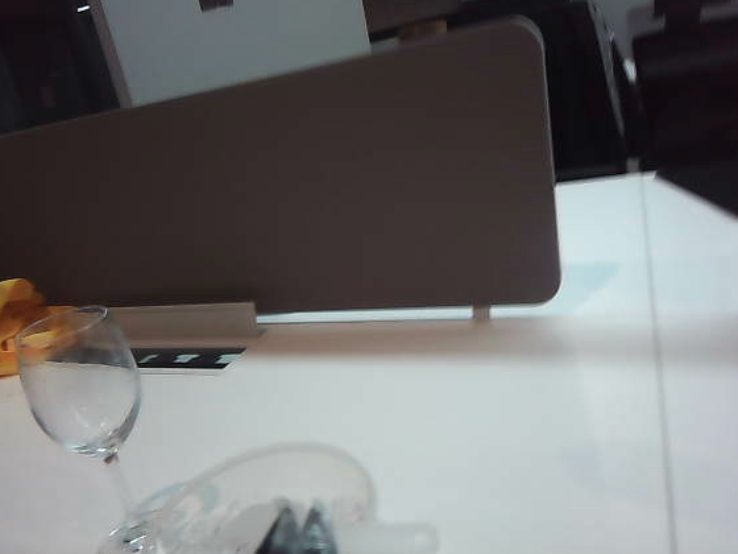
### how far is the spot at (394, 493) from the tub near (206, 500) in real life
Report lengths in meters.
0.156 m.

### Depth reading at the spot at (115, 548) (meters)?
0.498 m.

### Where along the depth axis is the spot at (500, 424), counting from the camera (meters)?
0.570 m.

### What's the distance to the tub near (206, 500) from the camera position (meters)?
0.438 m.

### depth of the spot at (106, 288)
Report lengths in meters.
0.997 m.

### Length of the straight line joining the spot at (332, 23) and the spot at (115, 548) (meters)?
2.187 m.

